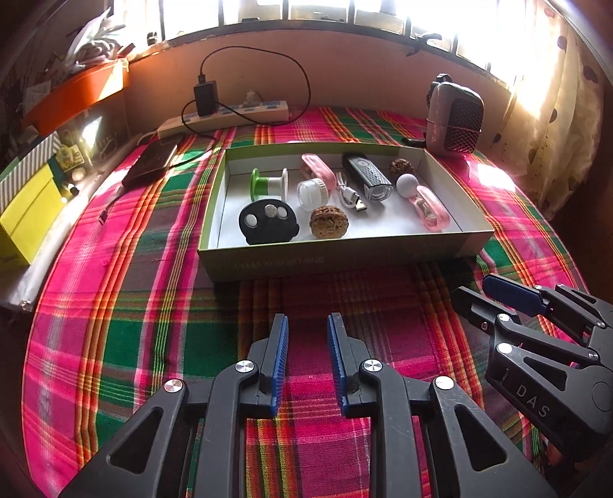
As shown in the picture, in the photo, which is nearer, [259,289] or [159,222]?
[259,289]

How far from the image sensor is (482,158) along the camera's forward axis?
370mm

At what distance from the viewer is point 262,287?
6.42 inches

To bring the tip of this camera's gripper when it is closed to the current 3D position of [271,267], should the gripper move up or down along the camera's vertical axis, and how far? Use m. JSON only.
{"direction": "up", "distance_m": 0.030}

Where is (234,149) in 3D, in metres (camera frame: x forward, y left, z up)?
(0.224, 0.077, 0.118)

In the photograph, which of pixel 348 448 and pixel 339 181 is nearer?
pixel 348 448

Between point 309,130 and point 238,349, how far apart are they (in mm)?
340

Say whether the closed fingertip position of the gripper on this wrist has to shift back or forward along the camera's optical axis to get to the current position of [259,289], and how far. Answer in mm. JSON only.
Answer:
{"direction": "forward", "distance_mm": 32}

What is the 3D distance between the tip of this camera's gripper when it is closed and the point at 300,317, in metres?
0.02

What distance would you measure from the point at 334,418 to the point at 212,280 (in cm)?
12.1

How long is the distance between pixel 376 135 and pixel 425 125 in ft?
0.72

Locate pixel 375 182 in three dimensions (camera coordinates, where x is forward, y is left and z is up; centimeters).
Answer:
(21.0, -6.6, 7.5)

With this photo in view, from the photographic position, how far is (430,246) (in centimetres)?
16.4

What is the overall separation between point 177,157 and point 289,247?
0.917 ft

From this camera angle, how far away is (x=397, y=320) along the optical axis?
15.0 cm

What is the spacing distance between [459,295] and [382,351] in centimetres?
6.3

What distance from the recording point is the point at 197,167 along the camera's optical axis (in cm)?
26.8

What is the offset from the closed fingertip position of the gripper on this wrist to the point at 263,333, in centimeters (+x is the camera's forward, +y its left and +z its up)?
(1.2, 2.7, -1.2)

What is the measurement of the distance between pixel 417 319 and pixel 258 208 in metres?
0.14

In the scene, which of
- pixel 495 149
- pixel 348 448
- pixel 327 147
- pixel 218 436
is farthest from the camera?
pixel 495 149

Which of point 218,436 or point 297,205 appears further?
point 297,205

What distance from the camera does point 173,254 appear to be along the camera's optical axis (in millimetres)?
180

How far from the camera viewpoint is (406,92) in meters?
0.43

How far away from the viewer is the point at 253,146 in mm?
226

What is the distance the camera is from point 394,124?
416mm

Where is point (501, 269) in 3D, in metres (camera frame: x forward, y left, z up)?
(0.180, -0.199, -0.009)

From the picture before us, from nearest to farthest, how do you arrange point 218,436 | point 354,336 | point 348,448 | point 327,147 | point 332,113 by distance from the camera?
point 218,436 → point 348,448 → point 354,336 → point 327,147 → point 332,113
